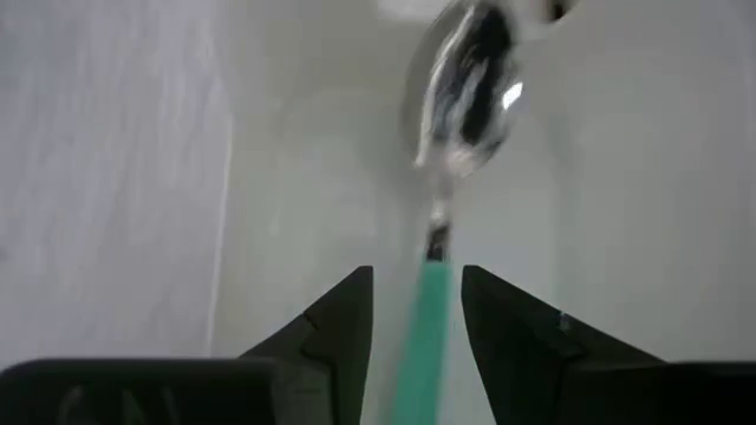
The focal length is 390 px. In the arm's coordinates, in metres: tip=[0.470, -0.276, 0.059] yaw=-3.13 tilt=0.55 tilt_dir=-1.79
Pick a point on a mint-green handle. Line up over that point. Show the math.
Mint-green handle: at (418, 383)
Going straight down, the gripper lands at: (385, 280)
Offset right in the picture ≈ 0.014 m
Offset up in the picture ≈ -0.041 m
Picture right, in the arm's axes = (cos(yaw), sin(yaw)) = (cos(-3.13), sin(-3.13)) = (-1.000, -0.012)
Picture up, in the arm's axes = (-sin(yaw), cos(yaw)) = (0.012, -1.000)
Move = offset right * picture right + offset up * picture up = 0.014 * (-1.000, -0.012) + (-0.041) * (0.012, -1.000) = (-0.014, 0.041) m
New position = tip + move = (0.470, -0.276) + (-0.014, 0.041) = (0.456, -0.235) m
Length of the move = sqrt((-0.014)^2 + 0.041^2) = 0.043 m
Lined up to begin with (within 0.02 m)? 0.043 >= 0.02, so no
